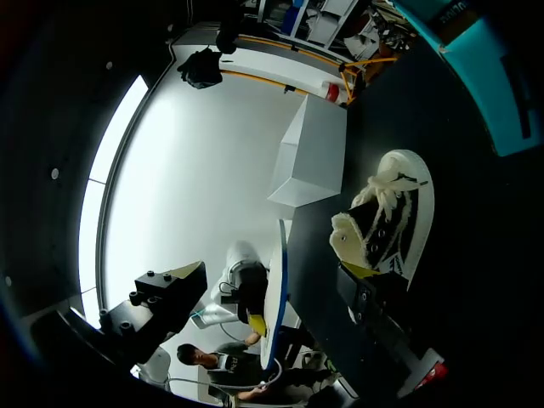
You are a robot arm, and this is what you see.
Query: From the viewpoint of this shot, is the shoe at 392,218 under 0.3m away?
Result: Yes.
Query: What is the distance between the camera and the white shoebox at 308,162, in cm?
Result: Roughly 44cm.
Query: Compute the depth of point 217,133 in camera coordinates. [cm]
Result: Roughly 161cm.
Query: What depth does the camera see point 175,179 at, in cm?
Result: Roughly 151cm.
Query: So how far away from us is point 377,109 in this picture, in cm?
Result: Roughly 33cm.
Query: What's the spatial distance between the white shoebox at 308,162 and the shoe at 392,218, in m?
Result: Roughly 0.29m.
